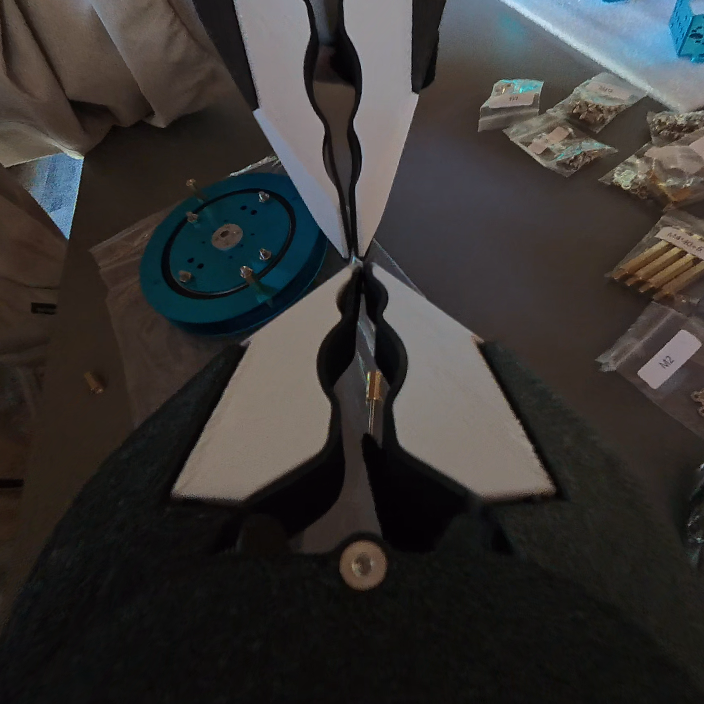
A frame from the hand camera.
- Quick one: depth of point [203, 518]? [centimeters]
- 6.5 cm
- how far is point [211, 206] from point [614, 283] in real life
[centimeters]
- 24.9 cm
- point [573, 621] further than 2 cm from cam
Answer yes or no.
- yes
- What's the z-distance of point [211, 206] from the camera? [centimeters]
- 26.8 cm
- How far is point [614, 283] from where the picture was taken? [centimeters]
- 20.0 cm
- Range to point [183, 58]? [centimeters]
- 29.2 cm
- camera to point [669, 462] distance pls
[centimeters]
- 16.3 cm
